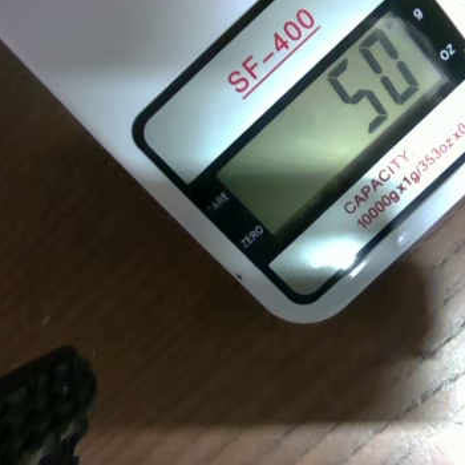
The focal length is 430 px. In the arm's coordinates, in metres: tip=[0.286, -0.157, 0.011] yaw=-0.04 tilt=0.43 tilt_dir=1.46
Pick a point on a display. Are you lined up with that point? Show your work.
Display: at (384, 77)
Spot straight below the gripper: (292, 348)
Offset right in the picture ~ 0.019 m
Offset up in the picture ~ 0.067 m
Picture right, in the arm's axes = (cos(yaw), sin(yaw)) = (cos(-0.04), sin(-0.04)) = (0.999, -0.040)
Picture up, in the arm's axes = (-sin(yaw), cos(yaw)) = (0.040, 0.999)
Move = offset right * picture right + offset up * picture up = 0.019 * (0.999, -0.040) + 0.067 * (0.040, 0.999) = (0.022, 0.066) m
New position = tip + move = (0.286, -0.157) + (0.022, 0.066) = (0.308, -0.091) m
Length of the move = sqrt(0.022**2 + 0.066**2) = 0.070 m
Lined up (within 0.02 m)? 0.070 >= 0.02, so no
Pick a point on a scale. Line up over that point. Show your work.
Scale: at (308, 110)
Spot straight below the gripper: (292, 348)
Offset right in the picture ~ 0.003 m
Offset up in the picture ~ 0.059 m
Picture right, in the arm's axes = (cos(yaw), sin(yaw)) = (cos(-0.04), sin(-0.04)) = (0.999, -0.040)
Picture up, in the arm's axes = (-sin(yaw), cos(yaw)) = (0.040, 0.999)
Move = offset right * picture right + offset up * picture up = 0.003 * (0.999, -0.040) + 0.059 * (0.040, 0.999) = (0.005, 0.059) m
New position = tip + move = (0.286, -0.157) + (0.005, 0.059) = (0.291, -0.098) m
Length of the move = sqrt(0.005**2 + 0.059**2) = 0.059 m
Lined up before moving (within 0.02 m)? 0.059 >= 0.02, so no
